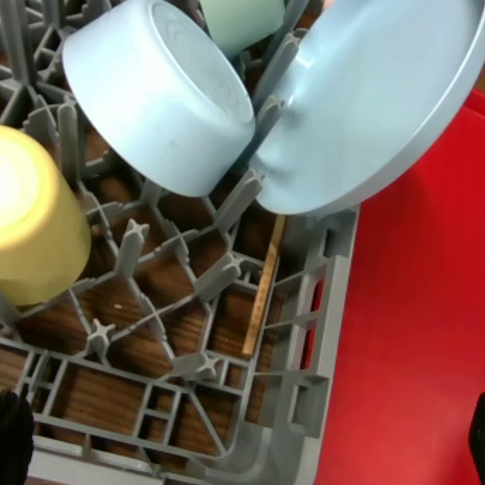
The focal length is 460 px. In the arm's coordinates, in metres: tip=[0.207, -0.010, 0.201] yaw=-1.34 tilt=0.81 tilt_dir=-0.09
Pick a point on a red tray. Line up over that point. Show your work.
Red tray: at (478, 301)
Going straight down, the gripper lands at: (142, 401)
Offset right in the picture ~ 0.285 m
Offset up in the picture ~ 0.086 m
Picture right, in the arm's axes = (cos(yaw), sin(yaw)) = (cos(-1.34), sin(-1.34)) = (0.229, -0.973)
Picture up, in the arm's axes = (-sin(yaw), cos(yaw)) = (0.973, 0.229)
Move = offset right * picture right + offset up * picture up = 0.285 * (0.229, -0.973) + 0.086 * (0.973, 0.229) = (0.149, -0.258) m
New position = tip + move = (0.207, -0.010) + (0.149, -0.258) = (0.356, -0.268) m
Distance to move = sqrt(0.149**2 + (-0.258)**2) = 0.298 m
Lined up before moving (within 0.02 m)? 0.298 >= 0.02, so no
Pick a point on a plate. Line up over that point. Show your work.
Plate: at (378, 82)
Going straight down, the gripper lands at: (142, 401)
Offset right in the picture ~ 0.109 m
Offset up in the picture ~ 0.179 m
Picture right, in the arm's axes = (cos(yaw), sin(yaw)) = (cos(-1.34), sin(-1.34)) = (0.229, -0.973)
Picture up, in the arm's axes = (-sin(yaw), cos(yaw)) = (0.973, 0.229)
Move = offset right * picture right + offset up * picture up = 0.109 * (0.229, -0.973) + 0.179 * (0.973, 0.229) = (0.199, -0.065) m
New position = tip + move = (0.207, -0.010) + (0.199, -0.065) = (0.406, -0.075) m
Distance to move = sqrt(0.199**2 + (-0.065)**2) = 0.209 m
Lined up before moving (within 0.02 m)? 0.209 >= 0.02, so no
